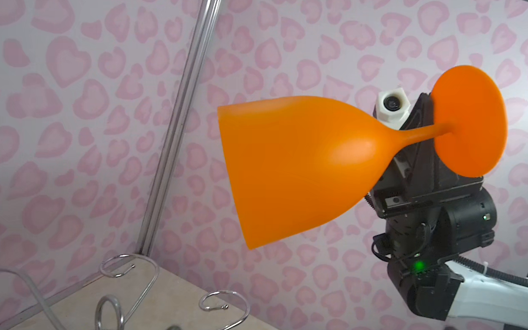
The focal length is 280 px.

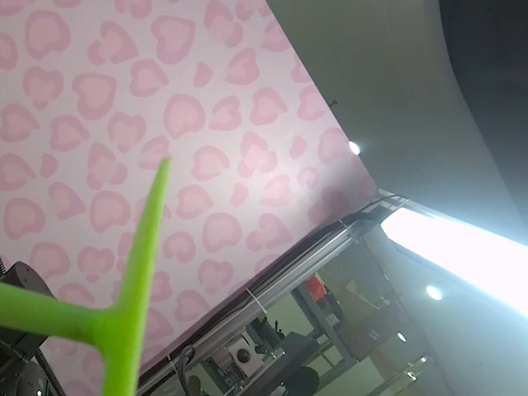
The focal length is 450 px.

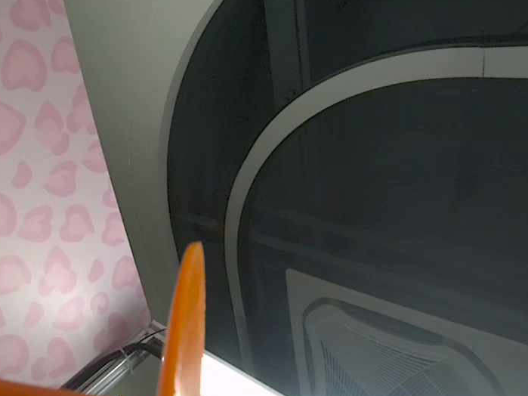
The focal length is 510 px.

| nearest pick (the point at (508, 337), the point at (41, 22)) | The point at (41, 22) |
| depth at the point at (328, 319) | 242 centimetres |
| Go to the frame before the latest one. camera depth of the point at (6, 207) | 66 centimetres |
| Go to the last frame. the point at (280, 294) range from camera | 258 centimetres |
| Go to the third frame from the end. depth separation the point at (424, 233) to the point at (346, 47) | 44 centimetres |
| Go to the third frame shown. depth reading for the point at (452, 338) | 211 centimetres |
